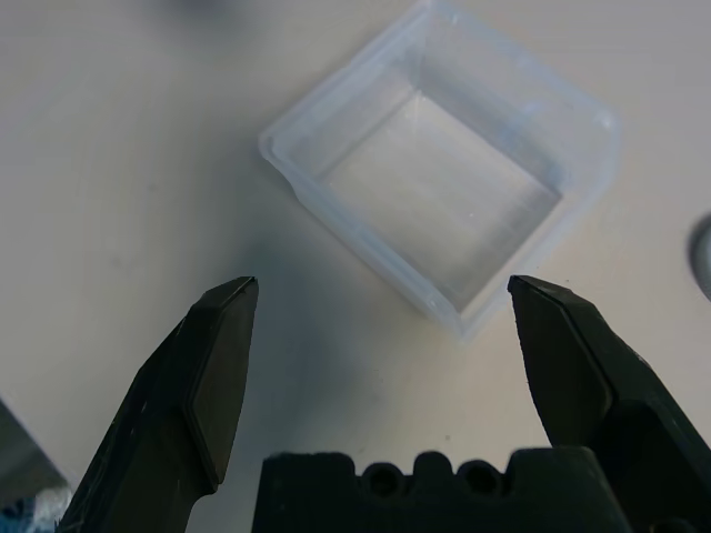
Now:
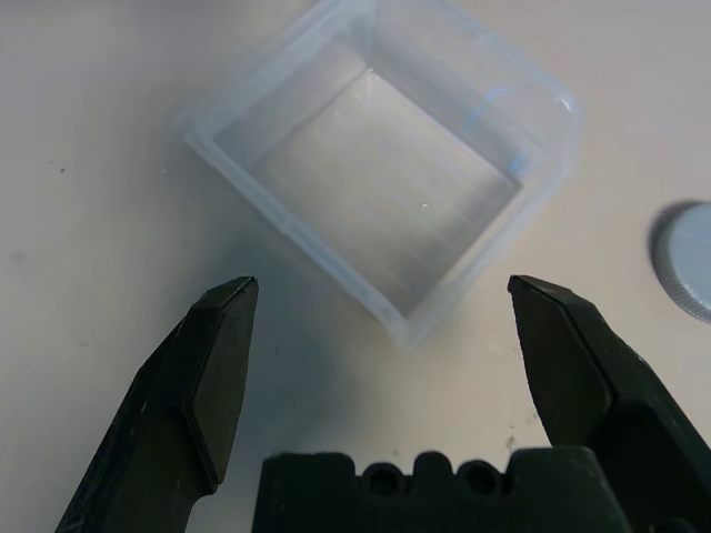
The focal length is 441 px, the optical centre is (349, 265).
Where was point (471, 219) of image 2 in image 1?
[515, 227]
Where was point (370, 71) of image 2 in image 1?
[418, 93]
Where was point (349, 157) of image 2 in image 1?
[403, 171]
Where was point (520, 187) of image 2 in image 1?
[561, 198]
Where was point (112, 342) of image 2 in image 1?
hidden
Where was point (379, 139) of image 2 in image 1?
[430, 155]
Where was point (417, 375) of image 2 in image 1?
[465, 367]
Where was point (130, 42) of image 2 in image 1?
[209, 71]
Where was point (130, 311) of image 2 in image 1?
hidden
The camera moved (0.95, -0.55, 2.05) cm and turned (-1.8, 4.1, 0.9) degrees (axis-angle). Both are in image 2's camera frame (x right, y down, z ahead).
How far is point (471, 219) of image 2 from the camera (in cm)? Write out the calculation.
Match in image 1: (515, 227)
Lens distortion: small
Without the rotation = (515, 227) rotated by (1.8, -4.1, -0.9) degrees = (480, 212)
Disparity in x = 480 − 471 = 9 px, too small to triangulate
Estimated depth ≈ 17.7 cm
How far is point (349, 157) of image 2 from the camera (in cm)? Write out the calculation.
Match in image 1: (403, 171)
Lens distortion: small
Without the rotation = (403, 171) rotated by (1.8, -4.1, -0.9) degrees = (370, 156)
Disparity in x = 370 − 349 = 21 px
Pixels from centre = 370 − 349 = 21 px
Depth = (focal length × move right − pixels from centre × move ahead) / disparity = (441 × 0.95 − 21 × 2.05) / 21 = (418.95 − 43.05) / 21 = 375.9 / 21 = 17.9 cm
